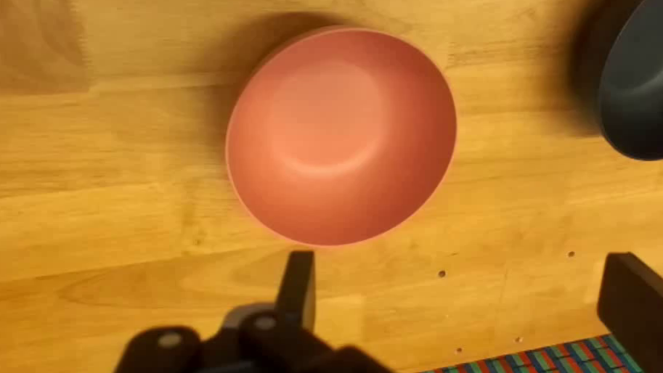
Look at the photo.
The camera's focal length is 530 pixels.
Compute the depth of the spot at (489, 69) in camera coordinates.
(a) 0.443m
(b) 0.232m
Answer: (a)
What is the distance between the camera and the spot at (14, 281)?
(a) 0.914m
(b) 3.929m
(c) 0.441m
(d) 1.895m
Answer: (c)
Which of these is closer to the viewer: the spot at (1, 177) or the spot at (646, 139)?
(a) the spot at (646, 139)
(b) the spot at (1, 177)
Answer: (b)
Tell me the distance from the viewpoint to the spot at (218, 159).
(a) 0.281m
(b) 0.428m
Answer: (b)
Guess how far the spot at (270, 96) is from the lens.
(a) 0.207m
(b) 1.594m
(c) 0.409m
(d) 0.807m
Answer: (c)
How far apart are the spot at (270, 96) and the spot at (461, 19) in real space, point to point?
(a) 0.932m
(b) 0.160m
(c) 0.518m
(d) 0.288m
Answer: (b)
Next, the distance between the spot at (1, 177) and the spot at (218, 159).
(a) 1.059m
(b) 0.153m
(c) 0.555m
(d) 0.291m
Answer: (b)
